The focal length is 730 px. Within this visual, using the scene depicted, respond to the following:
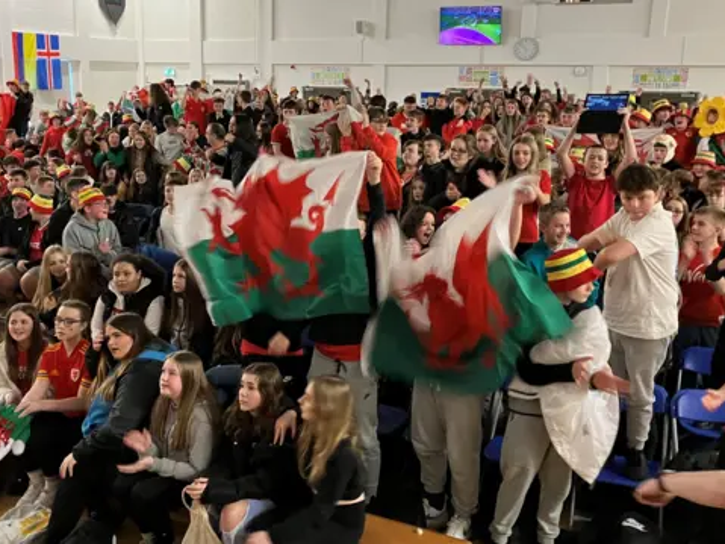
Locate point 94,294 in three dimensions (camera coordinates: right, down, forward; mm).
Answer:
(-2089, 177, 5620)

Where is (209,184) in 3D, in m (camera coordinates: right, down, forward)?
(-0.95, -0.54, 4.49)

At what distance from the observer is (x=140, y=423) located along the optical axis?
3.99 metres

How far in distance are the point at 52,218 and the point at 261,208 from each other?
374 centimetres

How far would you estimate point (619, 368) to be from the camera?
4.26 meters

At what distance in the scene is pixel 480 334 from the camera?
3.54 meters

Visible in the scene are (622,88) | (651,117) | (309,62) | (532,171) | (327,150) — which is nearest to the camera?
(532,171)

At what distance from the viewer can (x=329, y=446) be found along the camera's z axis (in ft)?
11.1

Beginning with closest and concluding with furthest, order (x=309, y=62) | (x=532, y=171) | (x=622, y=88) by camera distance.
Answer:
1. (x=532, y=171)
2. (x=622, y=88)
3. (x=309, y=62)

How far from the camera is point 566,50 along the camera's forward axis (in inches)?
646

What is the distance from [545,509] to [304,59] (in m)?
16.9

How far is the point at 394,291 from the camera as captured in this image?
12.7 ft

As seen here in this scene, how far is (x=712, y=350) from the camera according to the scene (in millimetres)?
4758

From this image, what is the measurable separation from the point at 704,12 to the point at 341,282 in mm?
14333

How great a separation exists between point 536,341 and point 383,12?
1604 centimetres

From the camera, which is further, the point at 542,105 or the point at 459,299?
the point at 542,105

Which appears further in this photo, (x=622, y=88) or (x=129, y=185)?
(x=622, y=88)

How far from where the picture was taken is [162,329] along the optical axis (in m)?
5.05

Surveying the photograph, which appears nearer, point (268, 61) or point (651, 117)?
point (651, 117)

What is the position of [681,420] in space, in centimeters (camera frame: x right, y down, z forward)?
(182, 85, 429)

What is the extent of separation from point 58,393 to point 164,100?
885 cm

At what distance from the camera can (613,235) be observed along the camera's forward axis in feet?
14.0

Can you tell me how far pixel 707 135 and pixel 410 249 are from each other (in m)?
5.38
